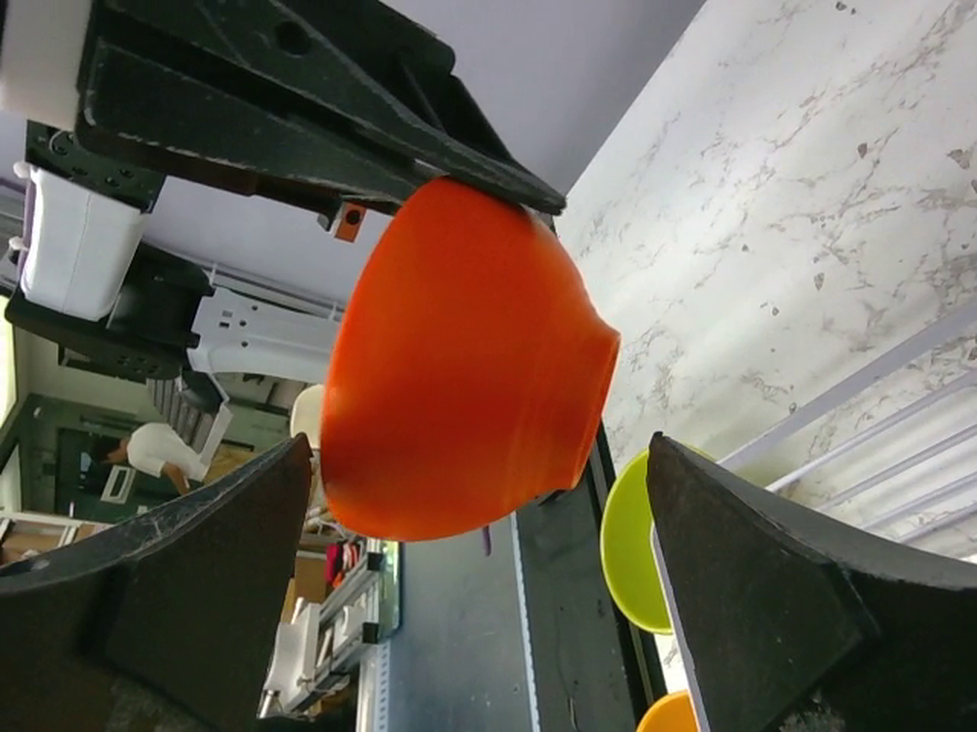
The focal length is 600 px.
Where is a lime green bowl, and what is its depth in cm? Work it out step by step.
Pixel: (632, 580)
Edges: (620, 474), (641, 629)
Span in pixels = √((641 - 620)² + (629 - 474)²) = 156 px
True span ≈ 9.8 cm
Depth = focal length × true span / span in pixels = 600 × 9.8 / 156 = 37.7 cm
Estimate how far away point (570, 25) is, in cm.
63.4
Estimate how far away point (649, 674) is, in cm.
41.4
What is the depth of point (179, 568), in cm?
8.5
